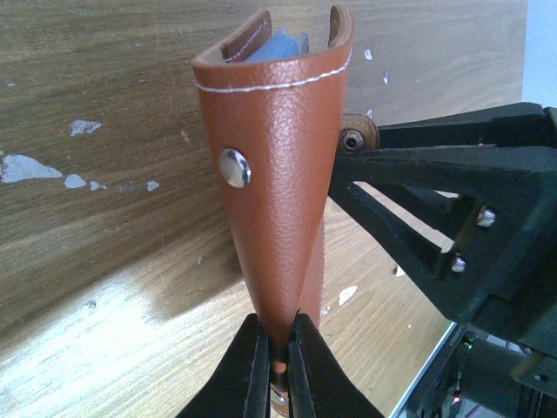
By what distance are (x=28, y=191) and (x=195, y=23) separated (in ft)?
0.250

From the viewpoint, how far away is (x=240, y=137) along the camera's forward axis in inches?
2.46

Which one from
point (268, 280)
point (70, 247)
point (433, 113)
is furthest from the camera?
point (433, 113)

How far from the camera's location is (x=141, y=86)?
0.108 metres

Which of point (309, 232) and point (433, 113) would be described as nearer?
point (309, 232)

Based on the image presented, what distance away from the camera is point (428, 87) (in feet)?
0.807

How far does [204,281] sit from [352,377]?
0.145 metres

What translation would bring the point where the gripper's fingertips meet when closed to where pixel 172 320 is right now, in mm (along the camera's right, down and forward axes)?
(-40, 6, 32)

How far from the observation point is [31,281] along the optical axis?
0.095 meters

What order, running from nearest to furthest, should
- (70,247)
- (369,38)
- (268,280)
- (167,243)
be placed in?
1. (268,280)
2. (70,247)
3. (167,243)
4. (369,38)

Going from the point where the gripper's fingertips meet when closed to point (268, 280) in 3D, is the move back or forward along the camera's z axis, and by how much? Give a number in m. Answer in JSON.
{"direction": "back", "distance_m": 0.018}

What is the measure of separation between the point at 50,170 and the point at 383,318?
0.223 meters

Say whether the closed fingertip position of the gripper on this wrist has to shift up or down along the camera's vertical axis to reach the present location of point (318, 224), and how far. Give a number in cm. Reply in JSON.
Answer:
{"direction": "up", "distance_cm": 3.1}

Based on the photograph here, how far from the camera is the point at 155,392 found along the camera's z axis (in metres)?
0.126

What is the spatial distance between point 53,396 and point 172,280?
48mm

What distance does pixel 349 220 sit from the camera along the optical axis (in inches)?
7.82

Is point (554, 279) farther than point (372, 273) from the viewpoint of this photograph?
No

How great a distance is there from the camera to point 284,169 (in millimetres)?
66

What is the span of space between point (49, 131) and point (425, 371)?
1.143 feet

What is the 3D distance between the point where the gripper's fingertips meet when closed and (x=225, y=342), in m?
0.060

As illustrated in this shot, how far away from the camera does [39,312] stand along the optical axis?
0.318ft

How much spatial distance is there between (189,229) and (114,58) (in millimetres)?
60

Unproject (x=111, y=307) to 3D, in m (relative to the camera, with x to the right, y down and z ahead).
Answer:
(-0.054, 0.031, 0.111)

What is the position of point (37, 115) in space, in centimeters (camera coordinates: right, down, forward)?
(-6.4, -2.6, 9.1)

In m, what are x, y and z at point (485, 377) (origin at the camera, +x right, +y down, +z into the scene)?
(0.196, 0.156, 0.319)

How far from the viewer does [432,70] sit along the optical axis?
0.806 feet

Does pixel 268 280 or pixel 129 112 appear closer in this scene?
pixel 268 280
